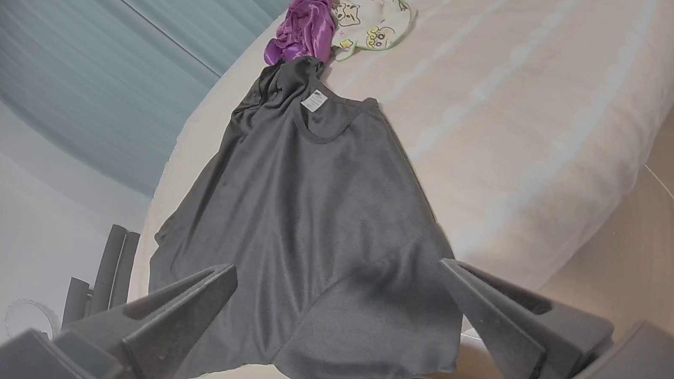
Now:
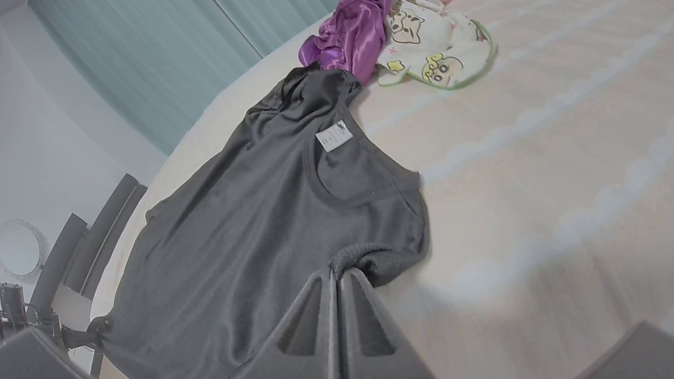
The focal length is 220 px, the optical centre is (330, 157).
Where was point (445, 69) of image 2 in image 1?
[382, 36]
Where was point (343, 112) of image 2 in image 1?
[316, 84]
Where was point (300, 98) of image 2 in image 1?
[276, 90]
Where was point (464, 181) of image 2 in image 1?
[408, 95]
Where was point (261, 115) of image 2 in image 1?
[245, 113]
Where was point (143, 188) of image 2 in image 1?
[134, 234]
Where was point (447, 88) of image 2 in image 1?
[386, 48]
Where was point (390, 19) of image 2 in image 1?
[334, 11]
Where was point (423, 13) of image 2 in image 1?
[357, 1]
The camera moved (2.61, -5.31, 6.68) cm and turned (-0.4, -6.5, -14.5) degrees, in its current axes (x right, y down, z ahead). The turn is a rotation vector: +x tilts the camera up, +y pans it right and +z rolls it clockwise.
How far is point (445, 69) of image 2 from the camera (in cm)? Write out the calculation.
In image 1: (382, 36)
Lens distortion: too large to triangulate
Depth by eye ≈ 19.4 cm
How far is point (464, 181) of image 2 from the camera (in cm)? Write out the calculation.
In image 1: (408, 95)
Lens distortion: too large to triangulate
Depth by eye ≈ 12.7 cm
